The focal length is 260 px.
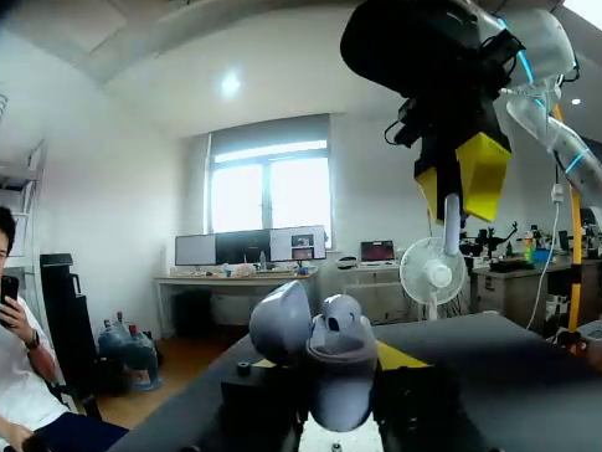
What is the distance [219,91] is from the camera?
2.310m

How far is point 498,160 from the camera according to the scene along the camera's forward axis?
0.096 meters

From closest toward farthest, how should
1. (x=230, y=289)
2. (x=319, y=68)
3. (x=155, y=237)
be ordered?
(x=319, y=68) → (x=155, y=237) → (x=230, y=289)

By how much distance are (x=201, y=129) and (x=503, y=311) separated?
3.571 meters

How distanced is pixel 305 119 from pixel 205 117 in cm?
121.6

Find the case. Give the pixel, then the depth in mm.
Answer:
(339, 369), 72 mm

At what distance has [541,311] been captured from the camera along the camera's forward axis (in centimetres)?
104.6

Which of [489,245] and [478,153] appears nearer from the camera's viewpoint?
[478,153]

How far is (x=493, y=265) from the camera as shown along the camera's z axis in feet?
4.342

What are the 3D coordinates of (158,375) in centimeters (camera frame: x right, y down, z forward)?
(-115.1, 109.9, 155.1)

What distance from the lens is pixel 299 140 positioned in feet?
9.884

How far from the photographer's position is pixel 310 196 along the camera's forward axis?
300.6 centimetres

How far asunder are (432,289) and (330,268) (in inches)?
66.55

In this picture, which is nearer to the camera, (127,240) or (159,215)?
(127,240)

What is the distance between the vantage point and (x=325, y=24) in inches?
59.55

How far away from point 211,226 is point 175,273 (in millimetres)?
819

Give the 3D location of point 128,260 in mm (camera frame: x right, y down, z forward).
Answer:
(-1747, 299, 2191)

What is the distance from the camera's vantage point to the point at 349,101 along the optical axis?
2.624m
